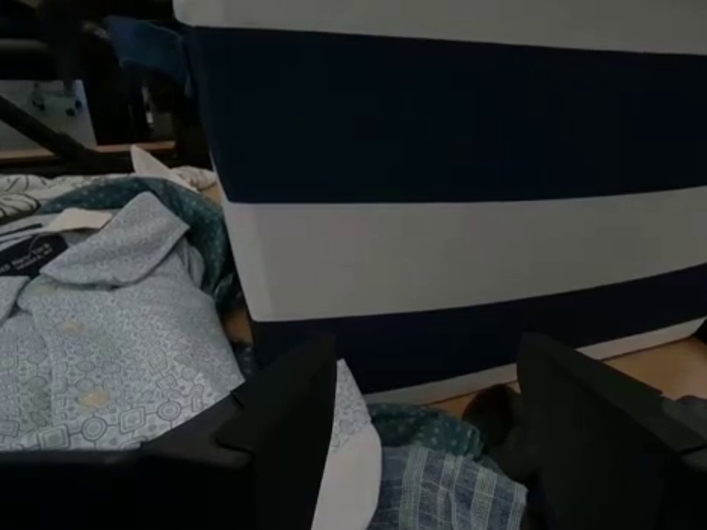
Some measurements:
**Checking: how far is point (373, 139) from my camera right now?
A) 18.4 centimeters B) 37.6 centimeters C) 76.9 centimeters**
A

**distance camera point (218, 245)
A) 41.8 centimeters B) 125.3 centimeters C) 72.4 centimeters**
A

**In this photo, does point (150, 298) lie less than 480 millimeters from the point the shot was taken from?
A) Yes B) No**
A

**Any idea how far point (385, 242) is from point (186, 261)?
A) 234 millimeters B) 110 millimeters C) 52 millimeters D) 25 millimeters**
A

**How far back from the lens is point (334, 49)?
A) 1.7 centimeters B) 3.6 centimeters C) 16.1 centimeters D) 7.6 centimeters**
C

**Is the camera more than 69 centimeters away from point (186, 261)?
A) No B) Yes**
A

